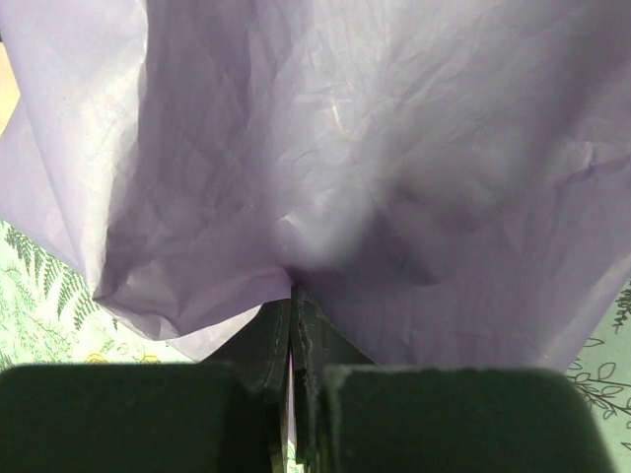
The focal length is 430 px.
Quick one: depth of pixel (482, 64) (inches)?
The camera is 4.1 inches from pixel (482, 64).
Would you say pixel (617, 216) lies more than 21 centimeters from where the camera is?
no
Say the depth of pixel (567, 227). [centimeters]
It's 10.2 centimeters away.
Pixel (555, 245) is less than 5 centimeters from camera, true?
no
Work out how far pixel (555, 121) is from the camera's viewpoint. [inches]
4.0 inches from the camera.
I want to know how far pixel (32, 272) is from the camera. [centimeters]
27.5 centimeters from the camera.
